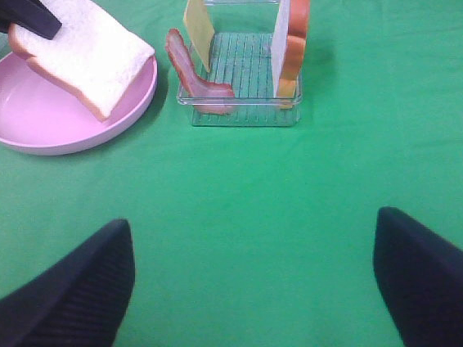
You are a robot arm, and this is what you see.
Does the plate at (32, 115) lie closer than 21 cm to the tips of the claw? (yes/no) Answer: no
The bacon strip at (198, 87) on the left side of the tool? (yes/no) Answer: yes
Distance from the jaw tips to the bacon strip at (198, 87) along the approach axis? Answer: 36.1 cm
